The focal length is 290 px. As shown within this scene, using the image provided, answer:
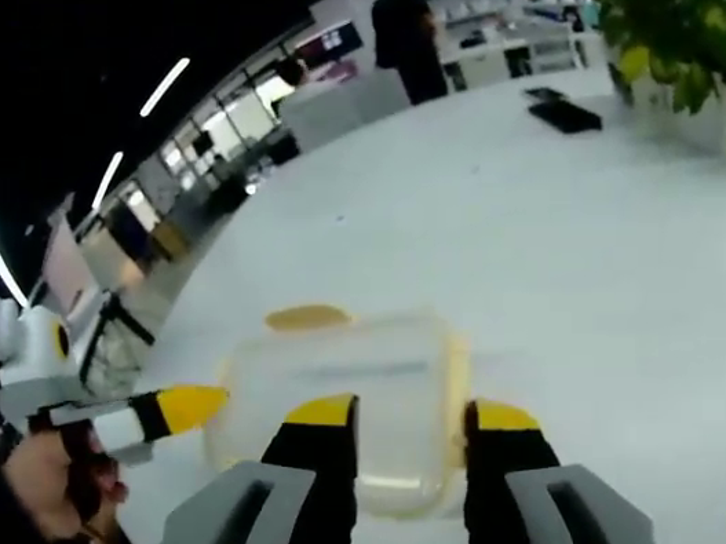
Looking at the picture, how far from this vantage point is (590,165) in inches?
10.01

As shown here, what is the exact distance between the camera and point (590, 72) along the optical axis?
1.633 ft

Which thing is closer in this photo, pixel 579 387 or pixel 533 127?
pixel 579 387

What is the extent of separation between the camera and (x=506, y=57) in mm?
1857

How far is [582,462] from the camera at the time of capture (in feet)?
0.33

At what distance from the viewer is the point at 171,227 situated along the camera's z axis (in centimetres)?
410.2

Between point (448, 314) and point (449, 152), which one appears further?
point (449, 152)

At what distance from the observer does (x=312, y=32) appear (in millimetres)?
3680

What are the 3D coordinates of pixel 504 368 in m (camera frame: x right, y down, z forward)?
(0.092, 0.065, 0.170)

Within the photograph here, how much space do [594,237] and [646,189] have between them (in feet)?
0.36

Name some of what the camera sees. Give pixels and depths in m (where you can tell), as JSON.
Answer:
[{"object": "yellow latch", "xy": [455, 379]}, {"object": "container", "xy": [339, 379], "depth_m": 0.226}]

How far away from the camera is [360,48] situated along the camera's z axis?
2.37 m

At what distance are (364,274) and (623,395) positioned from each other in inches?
10.29

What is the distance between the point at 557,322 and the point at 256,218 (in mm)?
670

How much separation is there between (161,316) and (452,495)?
372.5cm

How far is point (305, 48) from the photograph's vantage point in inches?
92.72

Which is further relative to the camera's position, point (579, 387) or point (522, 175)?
point (522, 175)

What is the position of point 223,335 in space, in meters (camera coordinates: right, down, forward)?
(-0.199, 0.088, 0.376)
